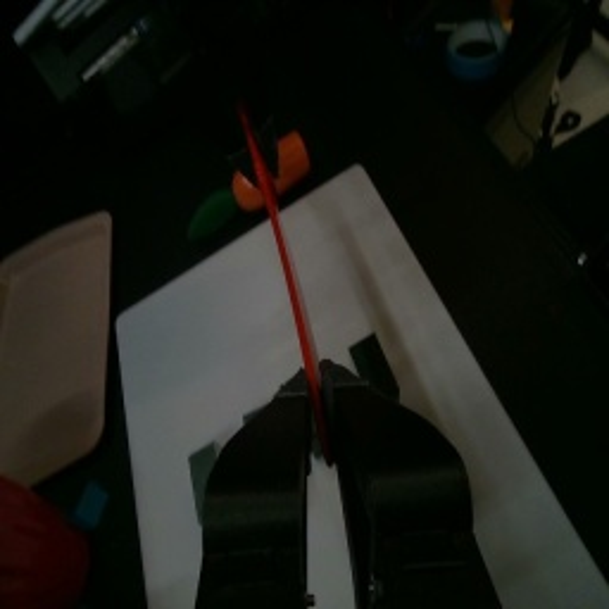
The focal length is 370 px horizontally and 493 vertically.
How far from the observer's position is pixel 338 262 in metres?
0.311

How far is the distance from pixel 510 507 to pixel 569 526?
29 millimetres

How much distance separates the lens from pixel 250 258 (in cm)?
33.8

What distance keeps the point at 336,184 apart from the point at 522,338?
0.613ft

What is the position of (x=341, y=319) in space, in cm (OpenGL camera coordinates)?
(2.7, -0.8, -28.8)

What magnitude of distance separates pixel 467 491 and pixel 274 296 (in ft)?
0.820

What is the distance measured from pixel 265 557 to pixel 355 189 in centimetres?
30.0

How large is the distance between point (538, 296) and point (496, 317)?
3.2 cm

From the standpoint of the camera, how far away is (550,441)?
0.218 metres

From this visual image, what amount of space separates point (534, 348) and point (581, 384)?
0.098 ft

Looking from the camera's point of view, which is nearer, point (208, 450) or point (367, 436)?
point (367, 436)

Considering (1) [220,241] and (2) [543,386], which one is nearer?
(2) [543,386]

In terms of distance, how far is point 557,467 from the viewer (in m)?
0.212

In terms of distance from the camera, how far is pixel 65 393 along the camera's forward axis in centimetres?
32.9

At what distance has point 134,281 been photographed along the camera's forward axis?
1.206 ft

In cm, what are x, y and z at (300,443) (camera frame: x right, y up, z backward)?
(-0.1, -2.3, -8.2)

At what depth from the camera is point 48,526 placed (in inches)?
8.89

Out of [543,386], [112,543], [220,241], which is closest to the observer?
[543,386]

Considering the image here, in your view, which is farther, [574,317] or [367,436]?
[574,317]

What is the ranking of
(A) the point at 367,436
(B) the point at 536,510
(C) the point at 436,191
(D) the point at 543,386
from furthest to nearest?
(C) the point at 436,191, (D) the point at 543,386, (B) the point at 536,510, (A) the point at 367,436

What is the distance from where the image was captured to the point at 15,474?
1.005 feet

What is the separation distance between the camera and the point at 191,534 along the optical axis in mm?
249

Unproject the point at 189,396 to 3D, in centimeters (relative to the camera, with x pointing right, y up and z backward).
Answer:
(-9.4, -5.4, -29.5)
